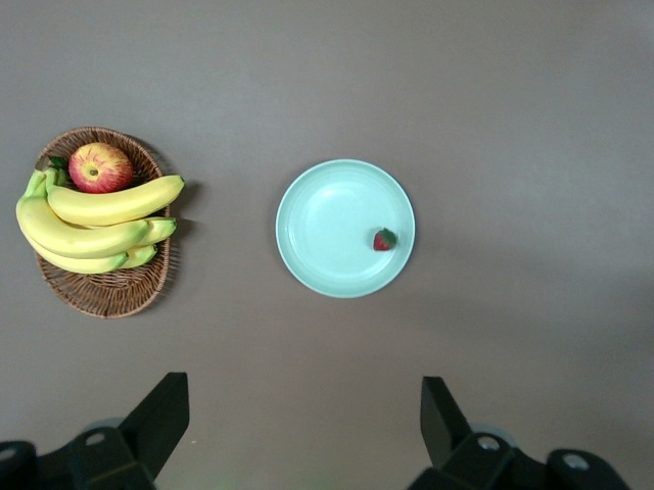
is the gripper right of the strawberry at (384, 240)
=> No
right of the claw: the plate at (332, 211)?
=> Yes
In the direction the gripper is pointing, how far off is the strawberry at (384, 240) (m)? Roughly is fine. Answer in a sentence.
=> The forward offset of the strawberry at (384, 240) from the gripper's fingertips along the gripper's axis is 0.40 metres.
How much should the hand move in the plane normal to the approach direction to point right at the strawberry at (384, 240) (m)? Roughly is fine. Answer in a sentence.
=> In the end effector's frame, pointing the fingers straight at the strawberry at (384, 240) calls for a shift of 0.09 metres right and 0.04 metres up.
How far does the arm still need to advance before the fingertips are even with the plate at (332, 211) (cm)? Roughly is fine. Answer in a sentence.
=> In the pointing direction, the distance still to close between the jaws and the plate at (332, 211) is 42 centimetres.
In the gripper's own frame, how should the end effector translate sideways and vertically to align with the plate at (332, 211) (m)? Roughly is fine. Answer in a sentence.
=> In the tool frame, pointing the fingers straight at the plate at (332, 211) calls for a shift of 0.01 metres right and 0.08 metres up.
